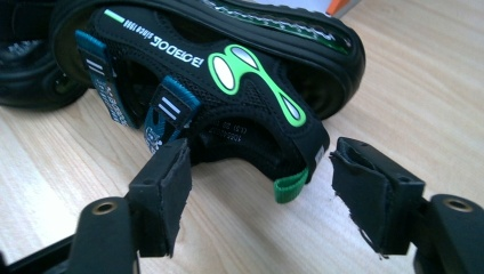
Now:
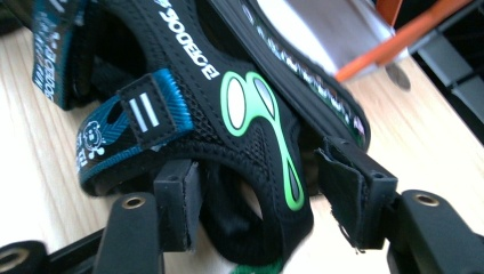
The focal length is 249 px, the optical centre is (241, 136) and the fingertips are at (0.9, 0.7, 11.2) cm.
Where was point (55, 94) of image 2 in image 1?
[127, 121]
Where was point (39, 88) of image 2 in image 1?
[118, 122]
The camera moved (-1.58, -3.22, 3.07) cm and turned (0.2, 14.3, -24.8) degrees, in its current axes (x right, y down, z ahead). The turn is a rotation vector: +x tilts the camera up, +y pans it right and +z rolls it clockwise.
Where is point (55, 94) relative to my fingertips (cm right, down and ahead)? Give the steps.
Match in image 1: (127, 121)
Lens distortion: small
With the camera's turn undone = (127, 121) rotated by (-0.2, -14.3, 24.8) degrees = (63, 51)
Disparity in y = 51 - 94 = -43 px
Pixels from centre = 51 - 136 = -85 px
Depth = (focal length * move down - pixels from centre * move ahead) / disparity = (249 * (-3.22) - (-85) * 3.07) / (-43) = (-801.78 - (-260.95)) / (-43) = -540.83 / (-43) = 12.6 cm
Right of the camera = (x - centre x) * depth / focal length = (55 - 241) * 12.6 / 249 = -9.4 cm
Down from the camera = (y - centre y) * depth / focal length = (94 - 136) * 12.6 / 249 = -2.1 cm
Offset = (right, down, depth) - fingertips = (-9.4, -2.1, 12.6) - (0.9, 0.7, 11.2) = (-10.3, -2.8, 1.4) cm
Between the fingers? no
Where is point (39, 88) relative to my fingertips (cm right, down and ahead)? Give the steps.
Match in image 1: (118, 122)
Lens distortion: small
With the camera's turn undone = (118, 122) rotated by (-0.2, -14.3, 24.8) degrees = (52, 47)
Disparity in y = 47 - 88 = -41 px
Pixels from centre = 47 - 136 = -89 px
Depth = (focal length * move down - pixels from centre * move ahead) / disparity = (249 * (-3.22) - (-89) * 3.07) / (-41) = (-801.78 - (-273.23)) / (-41) = -528.55 / (-41) = 12.9 cm
Right of the camera = (x - centre x) * depth / focal length = (39 - 241) * 12.9 / 249 = -10.5 cm
Down from the camera = (y - centre y) * depth / focal length = (88 - 136) * 12.9 / 249 = -2.5 cm
Offset = (right, down, depth) - fingertips = (-10.5, -2.5, 12.9) - (0.9, 0.7, 11.2) = (-11.4, -3.2, 1.7) cm
Between the fingers? no
